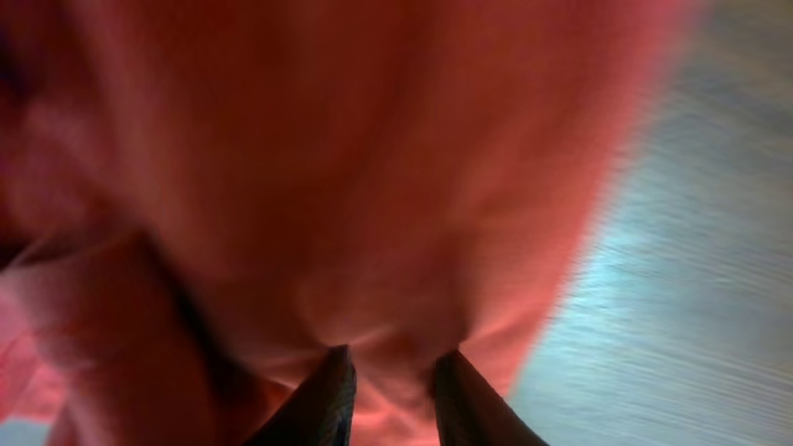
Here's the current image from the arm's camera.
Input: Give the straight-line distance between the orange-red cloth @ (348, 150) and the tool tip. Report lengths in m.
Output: 0.052
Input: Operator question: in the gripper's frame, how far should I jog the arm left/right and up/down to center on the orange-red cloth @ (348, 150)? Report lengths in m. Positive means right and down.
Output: -0.009, -0.050
